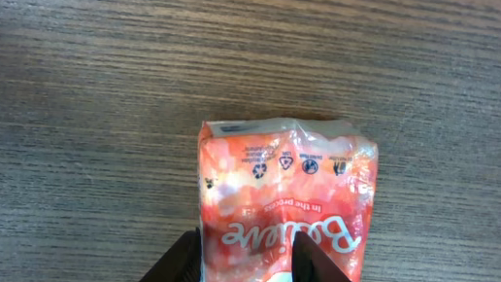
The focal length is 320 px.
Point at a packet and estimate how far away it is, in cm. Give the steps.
Position in the image: (286, 171)
Endpoints: (200, 212), (371, 212)
Size in pixels = 371 - 200 = 171 px
Physical size ~ 5.4 cm
Distance = focal length * physical size / size in pixels = 320 * 5.4 / 171 = 10.1 cm
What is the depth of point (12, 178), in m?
0.114
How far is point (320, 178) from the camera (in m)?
0.095
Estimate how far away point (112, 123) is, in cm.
11.0
